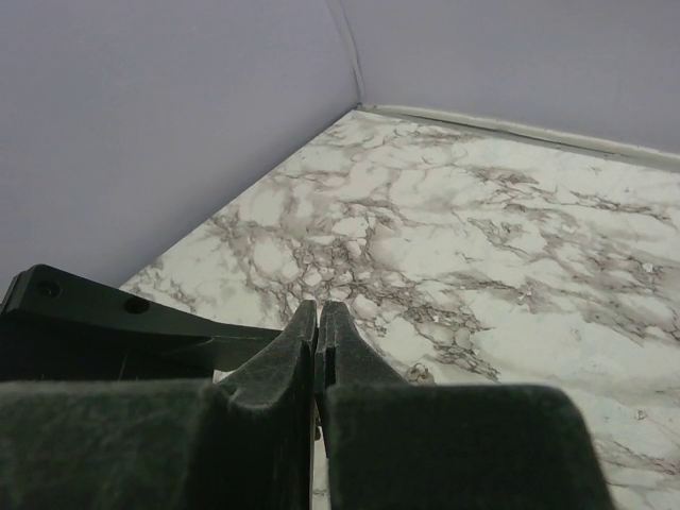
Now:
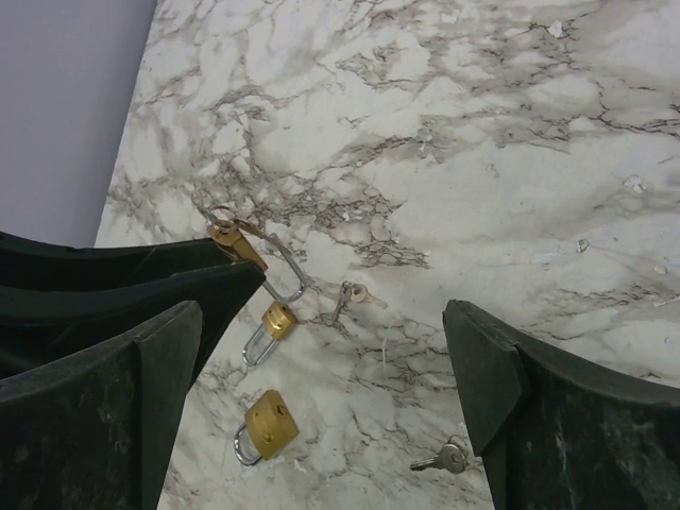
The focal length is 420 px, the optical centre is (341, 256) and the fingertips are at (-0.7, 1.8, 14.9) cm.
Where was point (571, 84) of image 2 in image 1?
[652, 303]
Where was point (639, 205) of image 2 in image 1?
out of view
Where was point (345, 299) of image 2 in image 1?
[411, 378]
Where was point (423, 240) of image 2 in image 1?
[500, 361]
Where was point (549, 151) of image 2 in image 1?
[626, 339]
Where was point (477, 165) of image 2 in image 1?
[564, 326]
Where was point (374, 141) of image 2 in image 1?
[481, 278]
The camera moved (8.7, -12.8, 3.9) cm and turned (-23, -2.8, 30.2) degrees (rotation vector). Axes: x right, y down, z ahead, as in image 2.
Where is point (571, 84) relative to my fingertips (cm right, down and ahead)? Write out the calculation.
Same point in image 1: (652, 303)
Lens distortion: small
With the camera's turn undone = (652, 303) rotated by (23, 2.8, -30.2) degrees = (656, -65)
Parallax in y = -65 - 84 = -149 px
Pixels from centre = -65 - 256 = -321 px
Depth = (focal length * move down - pixels from centre * move ahead) / parallax = (420 * (-12.8) - (-321) * 3.9) / (-149) = (-5376 - (-1251.9)) / (-149) = -4124.1 / (-149) = 27.7 cm
Right of the camera ~ 15.3 cm
Down from the camera ~ -11.5 cm
Offset = (right, down, depth) - fingertips = (15.3, -11.5, 27.7) - (-0.7, 1.8, 14.9) = (16.0, -13.3, 12.8) cm
Would closing now pinch that exact spot? no
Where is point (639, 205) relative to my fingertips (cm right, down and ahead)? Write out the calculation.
Same point in image 1: out of view, so can't triangulate
Depth ~ 24.4 cm
Right of the camera ~ 17.5 cm
Down from the camera ~ -3.0 cm
Offset = (right, down, depth) - fingertips = (17.5, -3.0, 24.4) - (-0.7, 1.8, 14.9) = (18.2, -4.8, 9.5) cm
Would closing now pinch that exact spot? no
